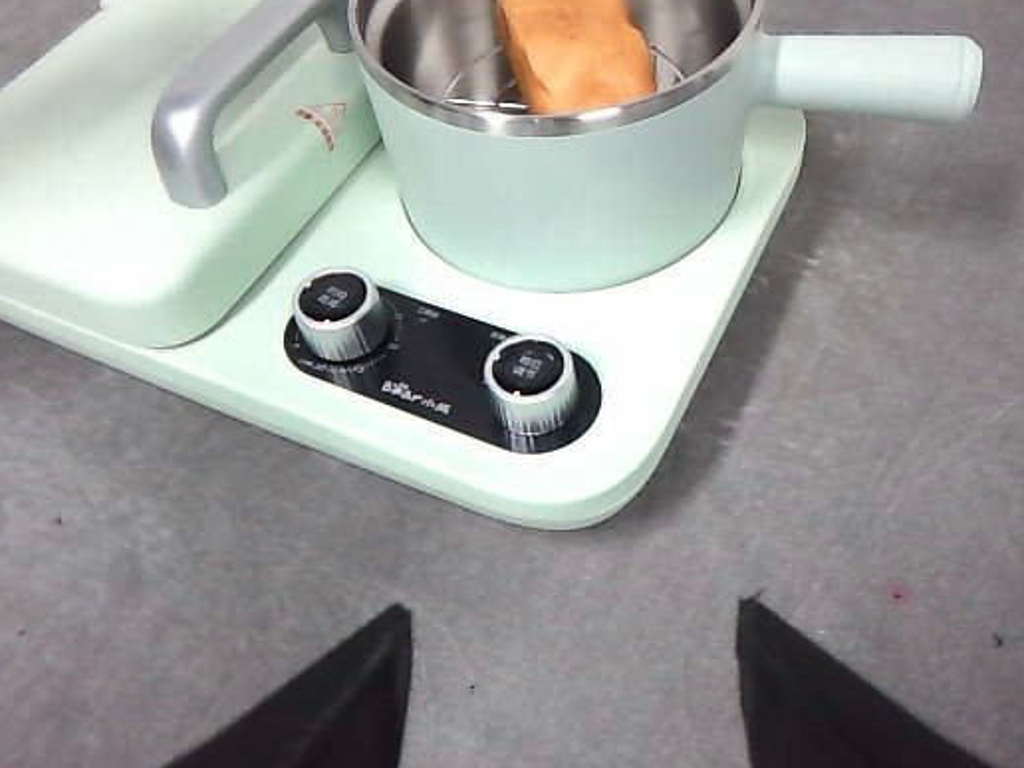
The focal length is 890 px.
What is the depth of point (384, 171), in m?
0.414
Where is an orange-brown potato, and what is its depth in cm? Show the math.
Pixel: (574, 30)
Edges: (510, 55), (630, 14)
Apparent size = √((630 - 510)² + (55 - 14)²) = 127 px
Actual size ≈ 4.8 cm
Depth = focal length · actual size / apparent size = 890 · 4.8 / 127 = 33.6 cm
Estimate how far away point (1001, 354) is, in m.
0.402
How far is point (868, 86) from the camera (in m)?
0.340
